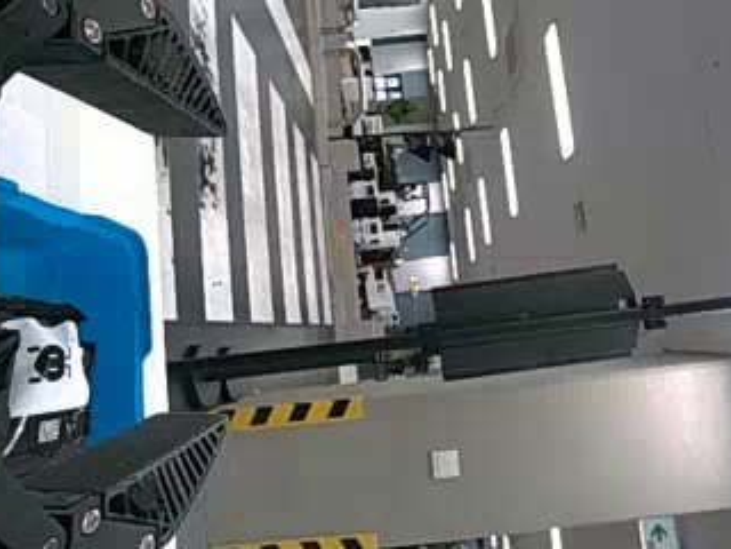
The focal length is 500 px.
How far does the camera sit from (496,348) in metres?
1.736

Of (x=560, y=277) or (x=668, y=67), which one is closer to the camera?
(x=560, y=277)

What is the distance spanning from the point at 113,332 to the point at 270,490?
217.5 cm

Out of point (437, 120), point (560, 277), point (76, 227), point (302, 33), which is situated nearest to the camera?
point (76, 227)

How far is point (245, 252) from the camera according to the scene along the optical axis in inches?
138.14

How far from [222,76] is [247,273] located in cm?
131.5

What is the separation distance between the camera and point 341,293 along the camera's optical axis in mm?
7524

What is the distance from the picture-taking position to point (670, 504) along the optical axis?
7.264ft

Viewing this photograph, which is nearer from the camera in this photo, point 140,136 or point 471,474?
point 140,136

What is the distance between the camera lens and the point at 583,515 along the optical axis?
225.4 cm

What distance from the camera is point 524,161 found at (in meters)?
5.944

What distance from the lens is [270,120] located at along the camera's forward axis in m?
4.526

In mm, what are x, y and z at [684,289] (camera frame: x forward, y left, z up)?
(2755, -1874, -88)

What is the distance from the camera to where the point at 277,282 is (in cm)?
424.9

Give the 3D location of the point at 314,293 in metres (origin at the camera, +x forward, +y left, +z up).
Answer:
(5.793, 0.577, -0.223)

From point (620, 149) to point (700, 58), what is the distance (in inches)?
40.73

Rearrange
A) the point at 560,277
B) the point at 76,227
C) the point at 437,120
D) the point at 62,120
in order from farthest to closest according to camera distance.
1. the point at 437,120
2. the point at 560,277
3. the point at 62,120
4. the point at 76,227

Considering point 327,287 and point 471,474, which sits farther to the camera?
point 327,287

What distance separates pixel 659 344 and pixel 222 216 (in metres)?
2.921

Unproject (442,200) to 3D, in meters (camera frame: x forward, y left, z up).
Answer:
(8.013, -1.259, 1.211)

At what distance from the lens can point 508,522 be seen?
2288mm

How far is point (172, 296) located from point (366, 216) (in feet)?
19.022

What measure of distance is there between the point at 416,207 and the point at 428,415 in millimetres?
6031
